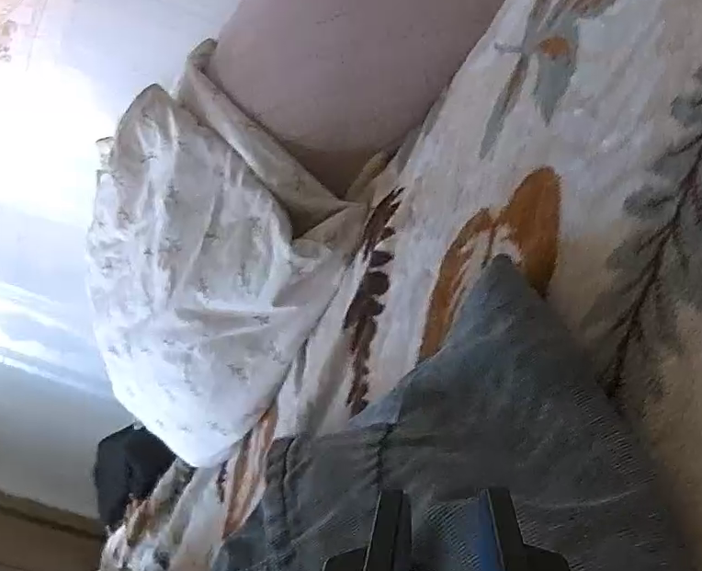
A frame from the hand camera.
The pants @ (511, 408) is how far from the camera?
0.188 meters
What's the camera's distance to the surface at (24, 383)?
1.125 meters
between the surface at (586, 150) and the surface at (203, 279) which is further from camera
The surface at (203, 279)
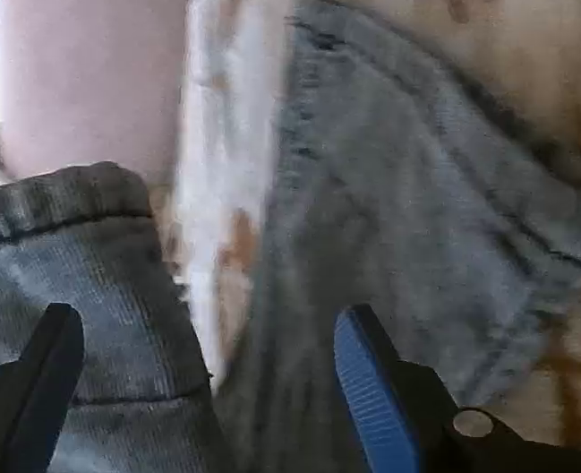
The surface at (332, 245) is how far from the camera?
0.230 meters
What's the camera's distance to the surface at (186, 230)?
0.488 meters
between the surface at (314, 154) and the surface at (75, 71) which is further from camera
The surface at (75, 71)
